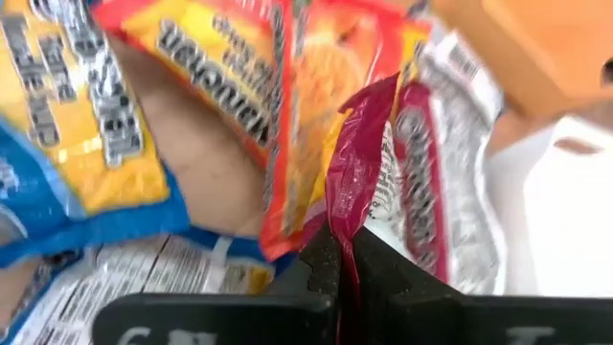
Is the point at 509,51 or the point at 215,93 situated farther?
the point at 509,51

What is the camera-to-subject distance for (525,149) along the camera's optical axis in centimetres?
23.7

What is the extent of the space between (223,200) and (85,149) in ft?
0.262

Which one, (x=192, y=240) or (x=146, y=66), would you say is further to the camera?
(x=146, y=66)

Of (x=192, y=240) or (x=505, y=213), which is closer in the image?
(x=192, y=240)

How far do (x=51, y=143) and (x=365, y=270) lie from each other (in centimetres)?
12.8

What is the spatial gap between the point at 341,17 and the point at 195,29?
0.079 m

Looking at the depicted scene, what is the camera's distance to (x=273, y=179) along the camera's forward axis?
0.492 feet

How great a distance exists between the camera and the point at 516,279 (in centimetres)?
21.3

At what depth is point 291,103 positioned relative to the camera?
0.499 feet

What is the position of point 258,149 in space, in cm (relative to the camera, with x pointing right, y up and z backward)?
(-2.9, 1.5, -17.9)

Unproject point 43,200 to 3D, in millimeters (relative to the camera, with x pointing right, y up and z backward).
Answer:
(-100, -9, -115)

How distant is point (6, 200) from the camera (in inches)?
4.32

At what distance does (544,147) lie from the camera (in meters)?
0.223

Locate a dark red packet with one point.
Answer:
(420, 172)

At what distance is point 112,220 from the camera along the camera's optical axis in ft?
0.408

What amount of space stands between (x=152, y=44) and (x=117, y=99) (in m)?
0.040

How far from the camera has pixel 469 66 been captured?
10.92 inches
